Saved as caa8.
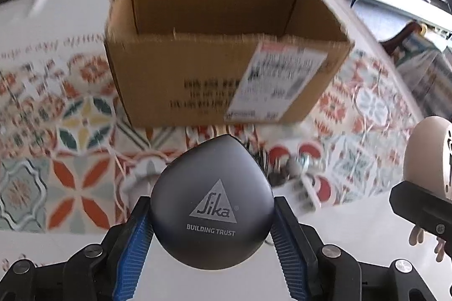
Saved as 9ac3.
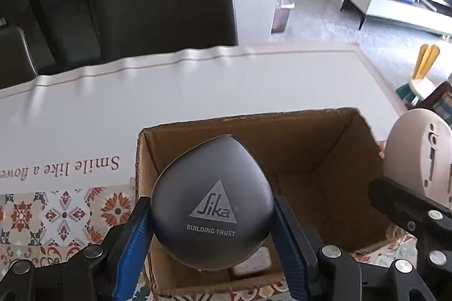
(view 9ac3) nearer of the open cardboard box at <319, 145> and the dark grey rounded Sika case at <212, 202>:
dark grey rounded Sika case
